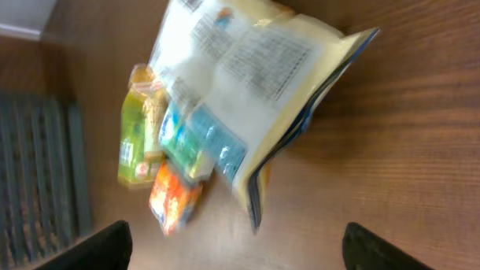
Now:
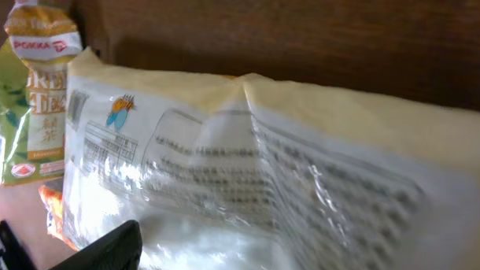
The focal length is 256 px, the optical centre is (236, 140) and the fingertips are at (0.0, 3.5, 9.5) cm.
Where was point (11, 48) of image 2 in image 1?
[134, 89]
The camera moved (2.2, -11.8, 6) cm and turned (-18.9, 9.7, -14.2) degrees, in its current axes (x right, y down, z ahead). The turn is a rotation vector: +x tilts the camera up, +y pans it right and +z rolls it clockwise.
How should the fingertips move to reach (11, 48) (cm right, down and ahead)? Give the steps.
In image 1: (134, 89)
Lens distortion: small
Without the rotation = (134, 89) rotated by (18.9, -9.7, 14.2) degrees = (90, -56)
Parallax in y = -56 - 48 = -104 px
Pixels from centre = -56 - 140 = -196 px
Depth = (focal length * move down - pixels from centre * move ahead) / parallax = (256 * (-11.8) - (-196) * 6) / (-104) = (-3020.8 - (-1176)) / (-104) = -1844.8 / (-104) = 17.7 cm
Right of the camera: about -15.7 cm
Down from the camera: about -6.5 cm
From the fingertips = (right, down, depth) - fingertips = (-15.7, -6.5, 17.7) - (0.0, 3.5, 9.5) = (-15.7, -10.0, 8.2) cm
Between the fingers? no
